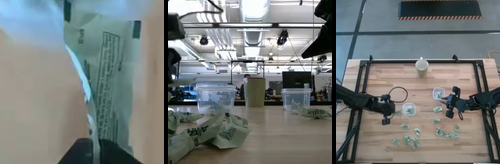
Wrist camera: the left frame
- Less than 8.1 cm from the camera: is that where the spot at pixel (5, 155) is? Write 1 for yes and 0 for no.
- 0
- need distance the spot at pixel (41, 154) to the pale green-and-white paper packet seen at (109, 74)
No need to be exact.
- 8 cm
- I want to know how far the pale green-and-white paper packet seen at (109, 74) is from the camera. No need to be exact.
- 11 cm
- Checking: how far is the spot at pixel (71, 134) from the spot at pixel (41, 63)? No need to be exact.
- 4 cm
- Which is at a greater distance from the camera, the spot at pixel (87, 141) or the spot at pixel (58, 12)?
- The spot at pixel (58, 12)
